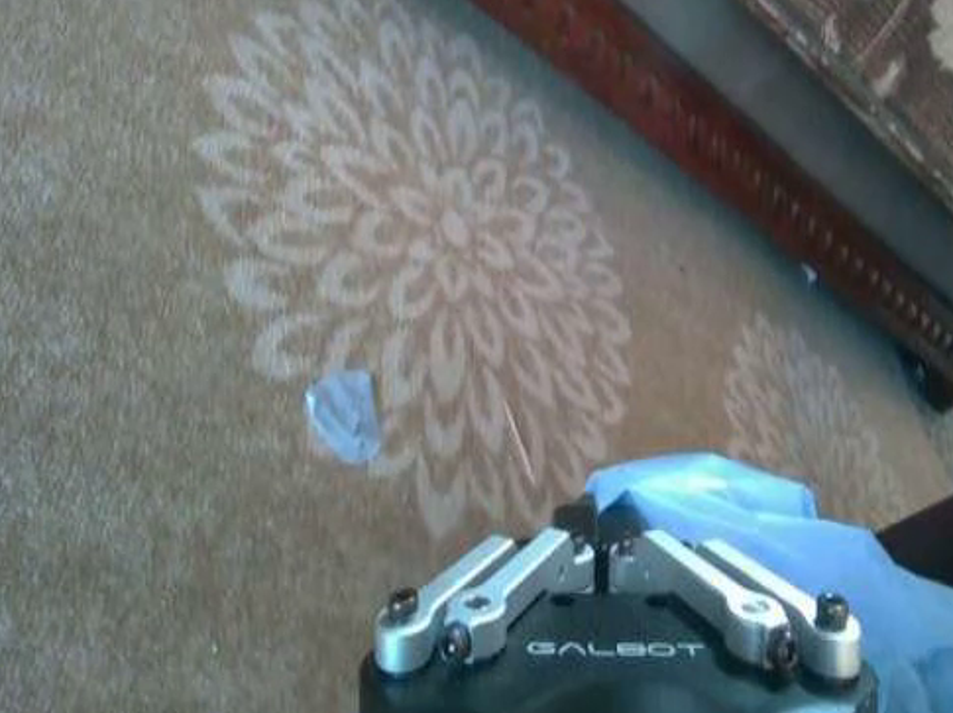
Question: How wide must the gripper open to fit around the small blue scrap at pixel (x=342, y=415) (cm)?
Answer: 4.7 cm.

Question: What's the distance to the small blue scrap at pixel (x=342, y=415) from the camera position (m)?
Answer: 0.464 m.

